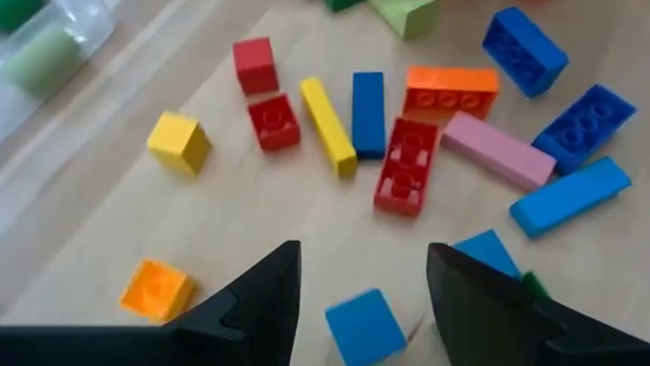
Quick one: depth of the blue cube at <365, 329>? Roughly is fine. Answer: Approx. 18 cm.
From this vantage point, how far off is the spot at <638, 89>? Roughly is fine. Answer: Approx. 30 cm.
Depth check: which is nearer the camera, the spot at <486, 311> or the spot at <402, 81>? Answer: The spot at <486, 311>.
Distance of the spot at <627, 45> from the lens? Roughly is fine. Answer: Approx. 32 cm.
The spot at <62, 4> — depth? Roughly is fine. Answer: Approx. 38 cm.
What is the depth value of the spot at <620, 294>? Roughly is fine. Answer: Approx. 23 cm.
I'd like the distance from the camera to the spot at <208, 244>. Roughly is fine. Answer: Approx. 26 cm.
